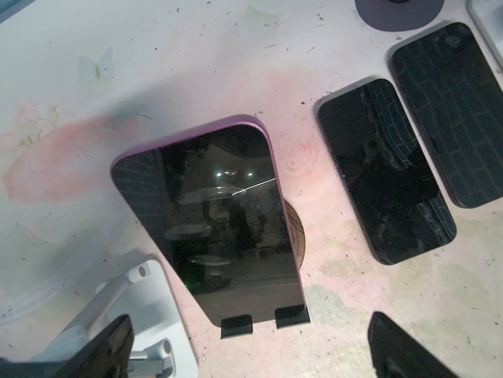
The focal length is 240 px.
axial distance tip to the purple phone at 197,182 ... 0.03 m
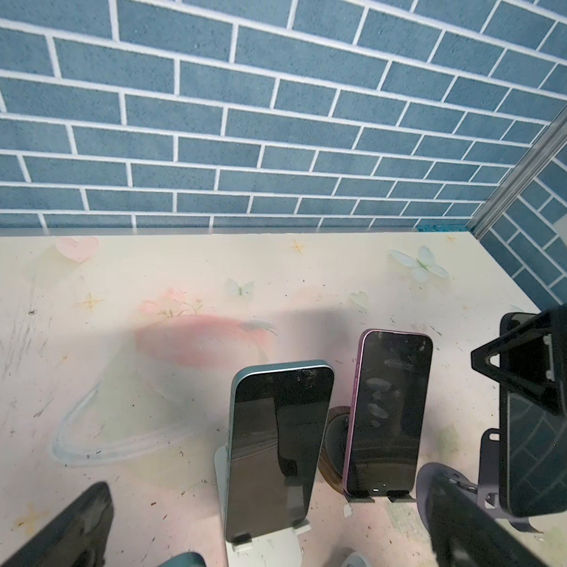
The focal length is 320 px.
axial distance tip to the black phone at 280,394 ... 0.10 m
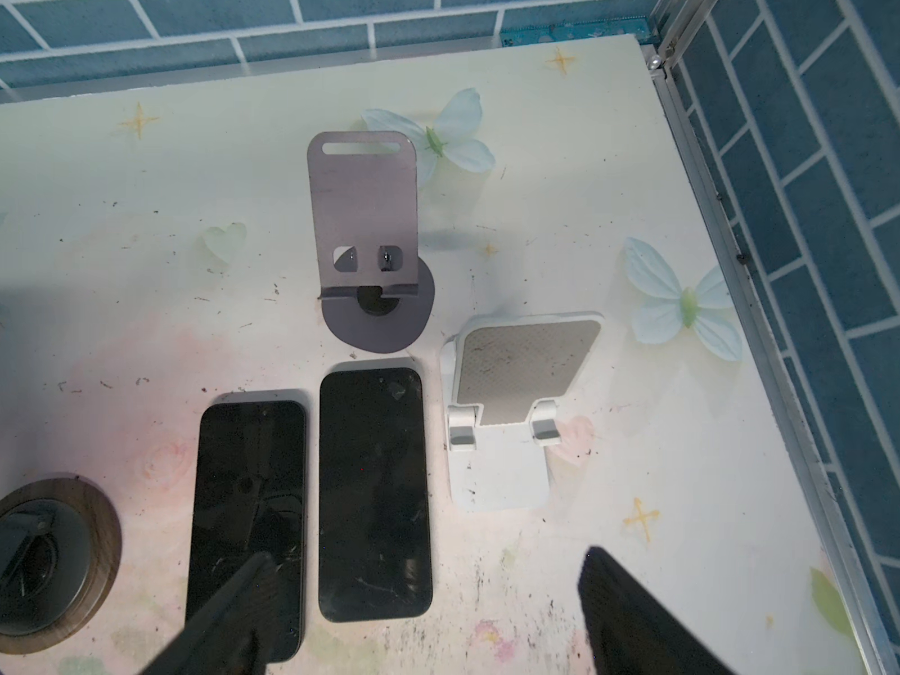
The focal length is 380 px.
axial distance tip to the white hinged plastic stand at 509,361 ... 0.10 m
